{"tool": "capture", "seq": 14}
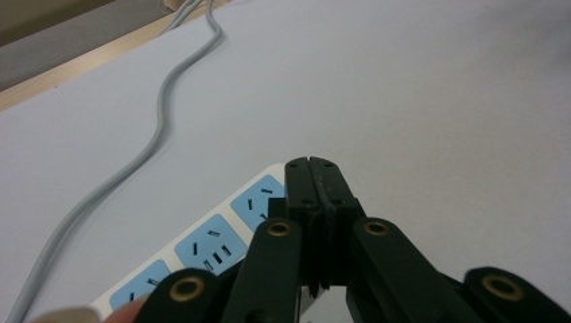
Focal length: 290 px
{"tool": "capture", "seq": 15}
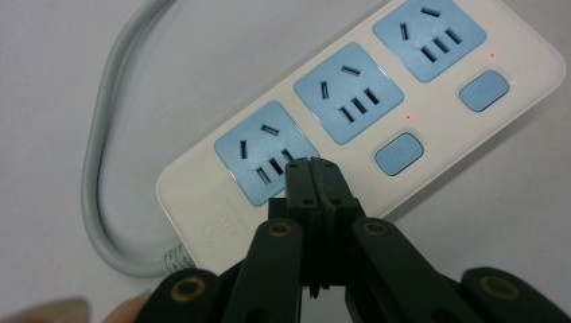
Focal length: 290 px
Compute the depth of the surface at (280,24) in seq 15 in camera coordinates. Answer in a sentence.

From the lens, the surface at (280,24) in seq 15 is about 6.5 inches away.

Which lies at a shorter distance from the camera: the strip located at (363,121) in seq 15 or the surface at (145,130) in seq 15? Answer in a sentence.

Checking the strip located at (363,121) in seq 15 against the surface at (145,130) in seq 15, the one with less depth is the strip located at (363,121) in seq 15.

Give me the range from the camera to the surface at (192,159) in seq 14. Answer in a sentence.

The distance between the lens and the surface at (192,159) in seq 14 is 10.1 inches.

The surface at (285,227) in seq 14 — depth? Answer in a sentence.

Along the camera's viewing axis, the surface at (285,227) in seq 14 is 2.8 inches out.

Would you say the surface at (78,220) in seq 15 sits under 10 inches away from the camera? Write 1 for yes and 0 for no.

1

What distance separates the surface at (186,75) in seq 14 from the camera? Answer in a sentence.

The depth of the surface at (186,75) in seq 14 is 13.2 inches.

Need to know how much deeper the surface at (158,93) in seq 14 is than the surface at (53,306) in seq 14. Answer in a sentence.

The extra depth of the surface at (158,93) in seq 14 over the surface at (53,306) in seq 14 is 4.7 inches.

